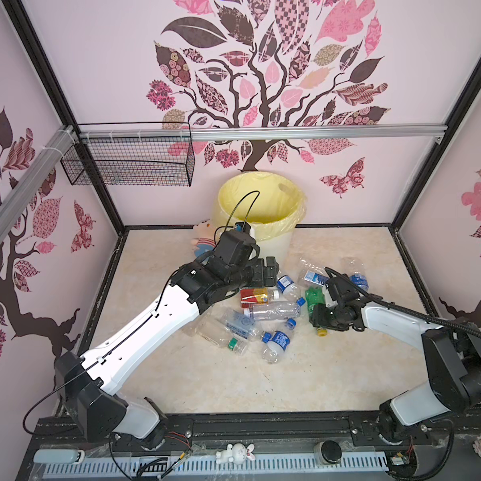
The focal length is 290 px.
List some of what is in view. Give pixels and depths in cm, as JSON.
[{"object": "black wire mesh basket", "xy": [160, 160], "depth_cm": 81.0}]
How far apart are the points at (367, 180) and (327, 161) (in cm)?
19.9
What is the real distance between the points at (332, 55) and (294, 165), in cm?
35.6
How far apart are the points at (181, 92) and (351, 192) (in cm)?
73.0
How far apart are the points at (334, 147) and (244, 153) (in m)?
0.318
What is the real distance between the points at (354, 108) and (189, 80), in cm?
50.8
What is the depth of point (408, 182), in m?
1.145
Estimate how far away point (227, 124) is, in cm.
94.4
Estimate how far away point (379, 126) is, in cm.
94.7
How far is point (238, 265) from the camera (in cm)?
55.0
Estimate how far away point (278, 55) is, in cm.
79.5
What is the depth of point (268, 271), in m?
0.652
